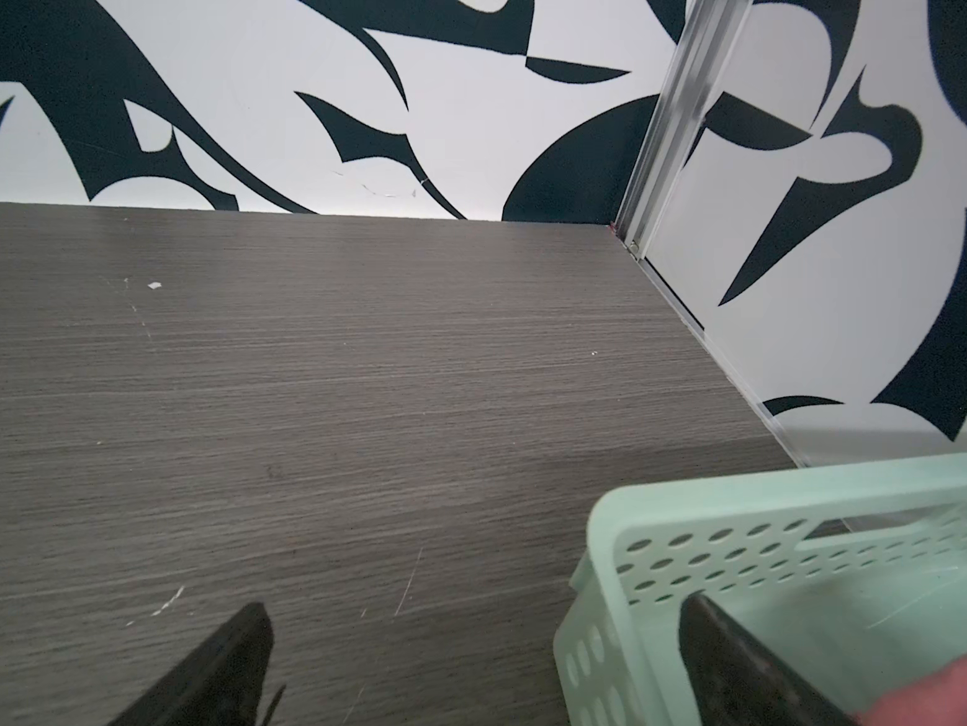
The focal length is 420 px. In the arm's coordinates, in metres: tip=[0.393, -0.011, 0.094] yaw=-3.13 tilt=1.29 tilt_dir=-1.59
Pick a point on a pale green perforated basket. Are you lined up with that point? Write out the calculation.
Pale green perforated basket: pixel (866, 607)
Where the gripper would land if lowered straight down: (454, 706)
Error right in the picture ≈ 0.186 m
Error up in the picture ≈ 0.036 m
Picture right, in the arm's axes = (cos(yaw), sin(yaw)) = (cos(-3.13), sin(-3.13)) = (-1.000, -0.012)
Picture up, in the arm's axes = (-sin(yaw), cos(yaw)) = (0.012, -1.000)
Move = error right × picture right + error up × picture up = 0.186 × (-1.000, -0.012) + 0.036 × (0.012, -1.000) = (-0.186, -0.038) m
Goal = tip + move = (0.393, -0.011) + (-0.186, -0.038) = (0.207, -0.049) m
Length of the move = √((-0.186)² + (-0.038)²) = 0.190 m
Lined up (within 0.02 m)? 0.190 ≥ 0.02, so no
